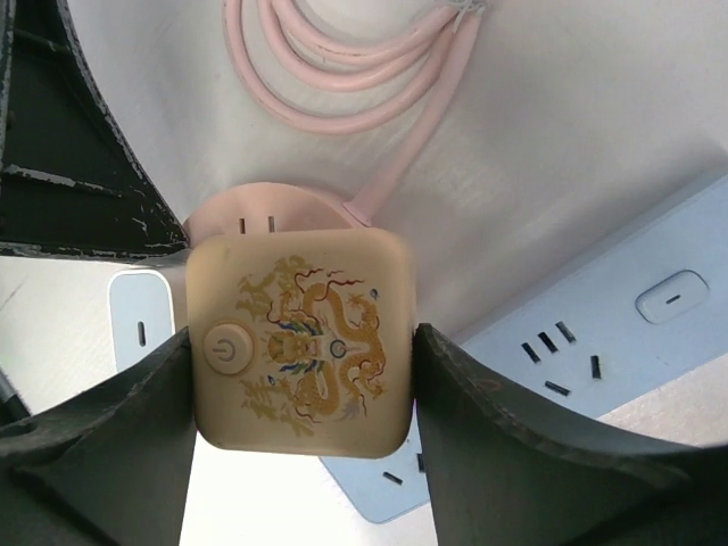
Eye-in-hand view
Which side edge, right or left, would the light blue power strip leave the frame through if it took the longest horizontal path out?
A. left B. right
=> A.
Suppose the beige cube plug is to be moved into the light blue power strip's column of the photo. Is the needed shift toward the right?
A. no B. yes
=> B.
